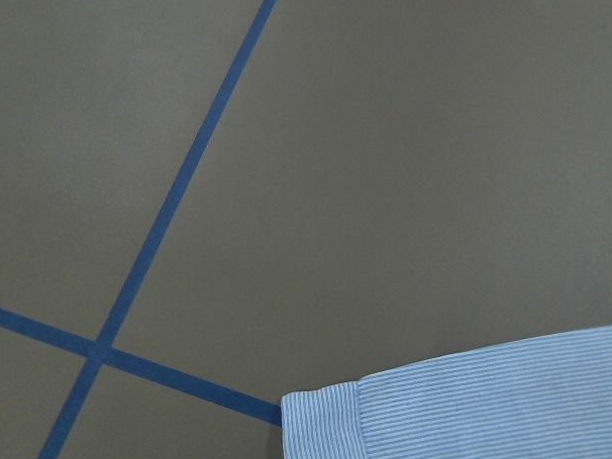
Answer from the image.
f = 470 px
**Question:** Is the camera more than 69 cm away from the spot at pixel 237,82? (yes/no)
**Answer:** no

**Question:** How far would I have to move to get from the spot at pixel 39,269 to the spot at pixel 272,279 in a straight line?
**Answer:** 14.6 cm

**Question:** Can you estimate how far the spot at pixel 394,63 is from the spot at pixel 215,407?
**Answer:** 27.4 cm

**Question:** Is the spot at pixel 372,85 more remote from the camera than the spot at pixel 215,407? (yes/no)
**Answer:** yes

